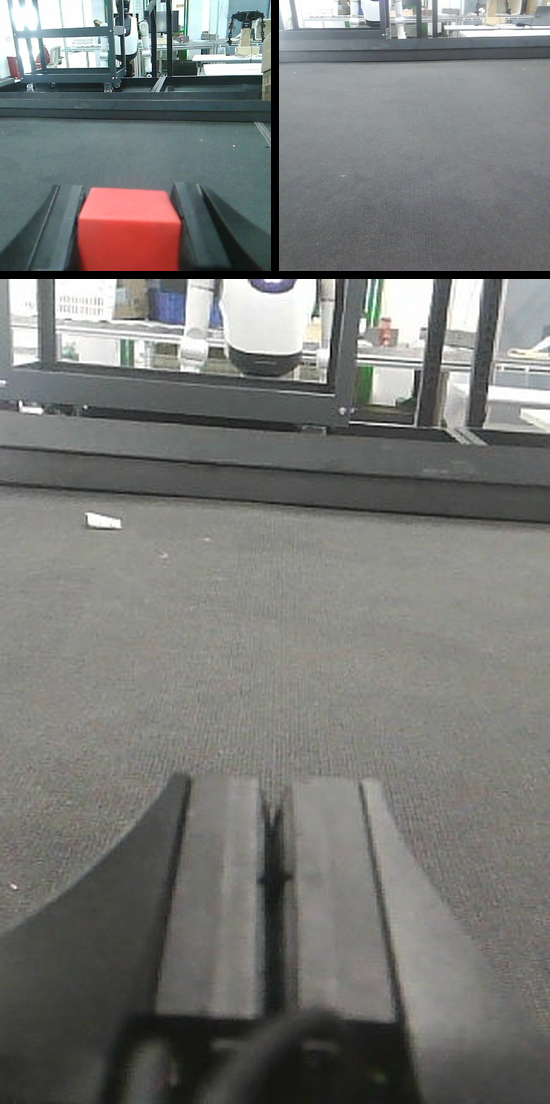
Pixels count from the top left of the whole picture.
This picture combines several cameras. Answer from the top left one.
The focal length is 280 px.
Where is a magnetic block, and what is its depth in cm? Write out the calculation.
Pixel: (129, 236)
Edge pixels: (78, 229), (180, 229)
Size in the image = 180 − 78 = 102 px
True size ≈ 3.1 cm
Distance = focal length × true size / size in the image = 280 × 3.1 / 102 = 8.5 cm
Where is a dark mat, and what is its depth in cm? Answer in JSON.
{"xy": [113, 153], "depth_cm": 80.3}
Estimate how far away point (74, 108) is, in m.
1.102
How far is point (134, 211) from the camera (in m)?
0.089
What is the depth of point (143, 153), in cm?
79.2
